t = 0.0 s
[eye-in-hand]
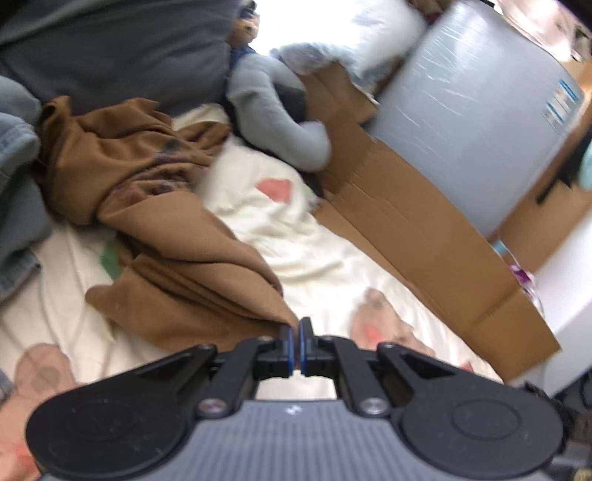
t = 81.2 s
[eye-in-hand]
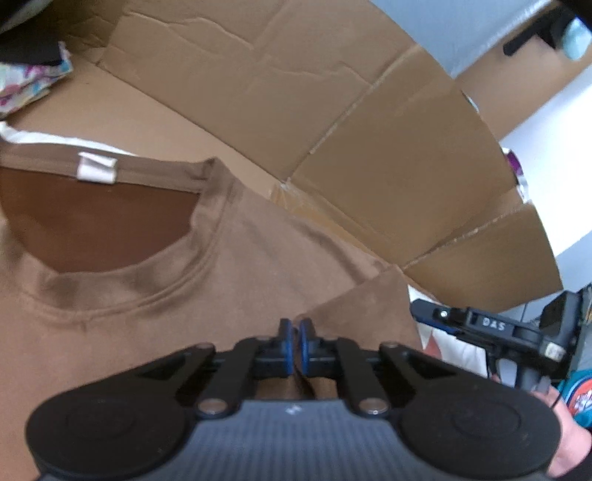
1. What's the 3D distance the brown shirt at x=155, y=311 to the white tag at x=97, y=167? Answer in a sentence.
My estimate is 0.097m.
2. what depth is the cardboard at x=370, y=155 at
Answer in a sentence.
It's 0.269m away.
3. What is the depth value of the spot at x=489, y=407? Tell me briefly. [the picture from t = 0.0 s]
Maybe 0.046m.
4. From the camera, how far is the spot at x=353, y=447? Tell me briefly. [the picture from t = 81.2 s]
Estimated at 0.044m.
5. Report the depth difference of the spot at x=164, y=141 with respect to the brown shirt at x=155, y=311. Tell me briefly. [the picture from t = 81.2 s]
Around 0.105m deeper.
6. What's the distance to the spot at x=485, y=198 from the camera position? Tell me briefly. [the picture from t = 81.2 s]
Estimated at 0.262m.
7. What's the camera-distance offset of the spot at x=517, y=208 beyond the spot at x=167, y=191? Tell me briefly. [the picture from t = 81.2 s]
Something like 0.066m.
